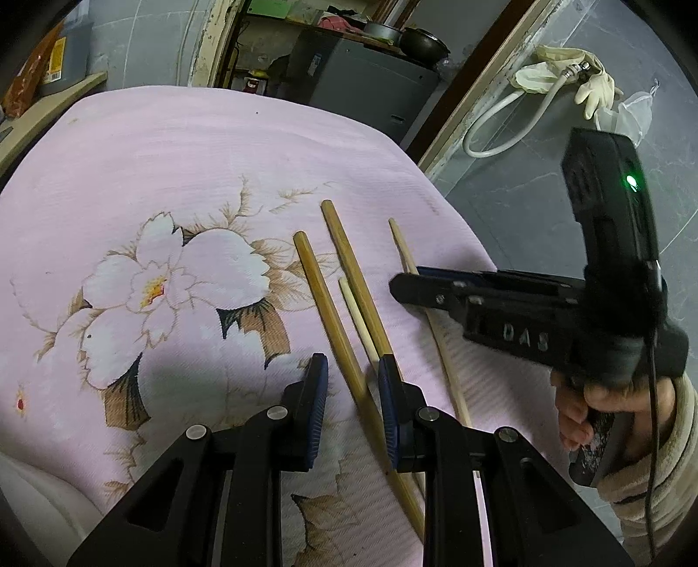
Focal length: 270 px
Compute the depth of pixel (351, 322) in camera coordinates. Use cm.
I'd estimate 14.0 cm.
What's the straight distance from pixel (199, 362) over to pixel (395, 350) in cm?
I get 9.8 cm.
Pixel (310, 401) is how far from pixel (434, 204) in cm?
My estimate is 22.7 cm.
what depth is pixel (310, 401) at
Use cm.
Roughly 8.6 cm from the viewpoint.
Looking from the camera, how much further away is pixel (434, 204) than pixel (199, 362) in cm?
15.5 cm farther.
Depth comparison between pixel (468, 233) and pixel (287, 380): which is farther?
That's pixel (468, 233).
Camera distance of pixel (395, 350) in cm?
The camera is 14.1 cm from pixel (395, 350).
Estimate, in the real 3D scene, the distance from pixel (468, 233) to pixel (351, 322). Use cm.
It comes to 17.5 cm.
